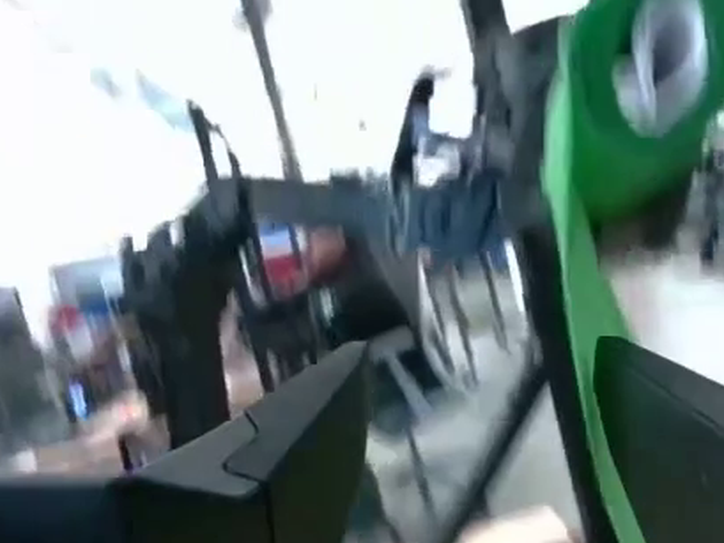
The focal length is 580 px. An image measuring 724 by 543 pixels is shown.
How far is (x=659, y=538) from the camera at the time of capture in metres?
0.08

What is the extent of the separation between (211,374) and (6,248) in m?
4.14

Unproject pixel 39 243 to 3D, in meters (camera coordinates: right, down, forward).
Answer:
(-2.106, -0.188, 4.058)

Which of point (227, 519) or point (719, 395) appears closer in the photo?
point (227, 519)

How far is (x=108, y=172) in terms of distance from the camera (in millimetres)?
4124

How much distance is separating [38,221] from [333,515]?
177.65 inches

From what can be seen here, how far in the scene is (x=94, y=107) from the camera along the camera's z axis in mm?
4030

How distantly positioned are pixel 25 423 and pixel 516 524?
409.7 cm

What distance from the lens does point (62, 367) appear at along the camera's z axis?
4014 millimetres

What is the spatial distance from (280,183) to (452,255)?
0.15 metres

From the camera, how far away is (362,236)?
0.39m

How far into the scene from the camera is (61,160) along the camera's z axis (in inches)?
158.94

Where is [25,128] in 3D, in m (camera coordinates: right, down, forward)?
(-2.149, -0.927, 3.960)

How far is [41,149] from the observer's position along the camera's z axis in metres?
4.00

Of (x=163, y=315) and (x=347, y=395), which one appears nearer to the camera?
(x=347, y=395)

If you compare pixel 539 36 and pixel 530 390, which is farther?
pixel 530 390

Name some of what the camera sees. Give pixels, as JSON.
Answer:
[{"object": "bandage", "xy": [643, 64]}]

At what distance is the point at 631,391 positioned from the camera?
3.40 inches
